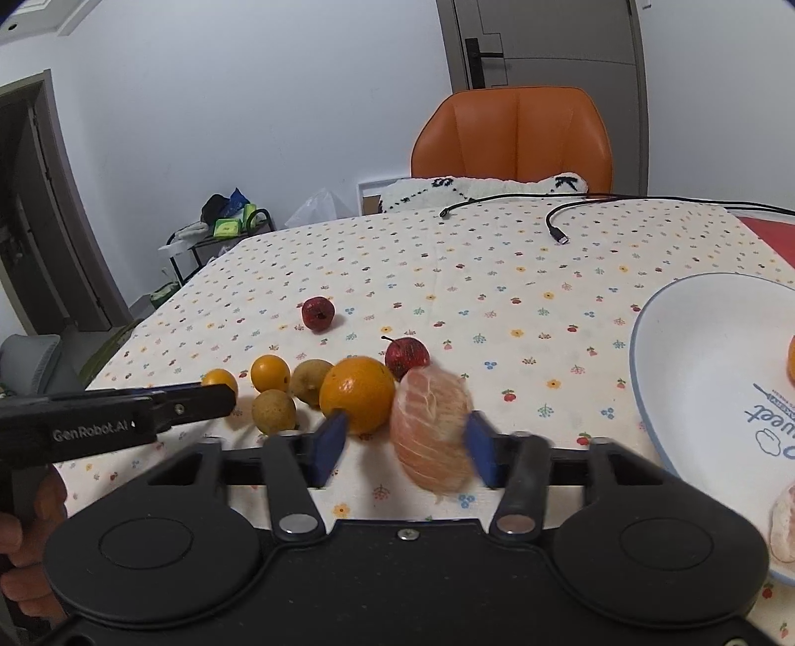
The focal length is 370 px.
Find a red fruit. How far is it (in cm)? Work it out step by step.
Location: (316, 310)
Edge pixels: (318, 296), (318, 331)
Apparent size = 331 - 296 = 35 px
True size ≈ 2.6 cm
Depth = focal length · true size / apparent size = 370 · 2.6 / 35 = 27.5 cm
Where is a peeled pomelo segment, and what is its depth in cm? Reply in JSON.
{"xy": [432, 404], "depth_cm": 15.4}
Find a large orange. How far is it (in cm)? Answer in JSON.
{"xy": [360, 386], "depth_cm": 17.1}
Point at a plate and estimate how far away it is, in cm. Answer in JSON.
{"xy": [710, 339], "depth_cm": 16.6}
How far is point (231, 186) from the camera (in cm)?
174.2
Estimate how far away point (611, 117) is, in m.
1.263
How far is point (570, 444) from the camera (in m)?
0.156
